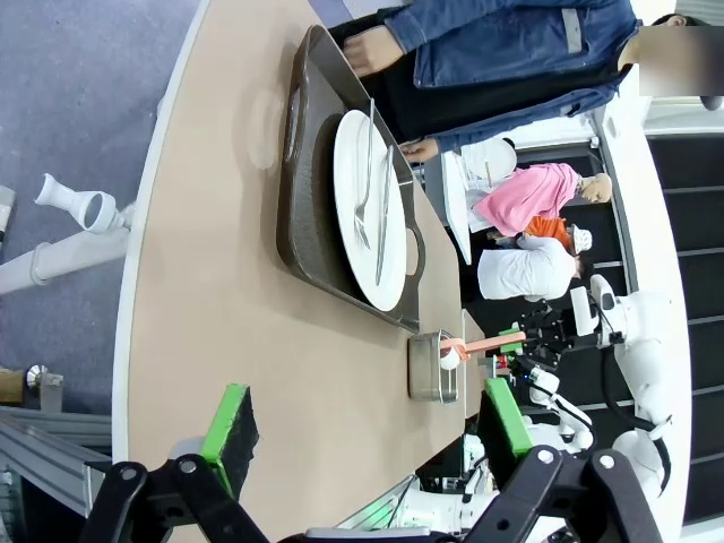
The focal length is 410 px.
Depth of the spot at [566, 389] minus depth of the spot at [199, 234]?
Answer:
~368.6 centimeters.
Give me the range from the camera to the spot at [636, 181].
Answer:
~353.9 centimeters.
Depth check: is the spot at [337, 92] in front of the spot at [327, 490] from the camera's point of view?
Answer:
No.
Where along the depth axis is the spot at [450, 232], counting from the camera?
Answer:
~152.0 centimeters.
How far away does the spot at [157, 397] sit from the point where this was shot?
Answer:
~20.1 centimeters.
how far is the spot at [157, 397] from the spot at [450, 232] in real life
Answer:
~141.3 centimeters.
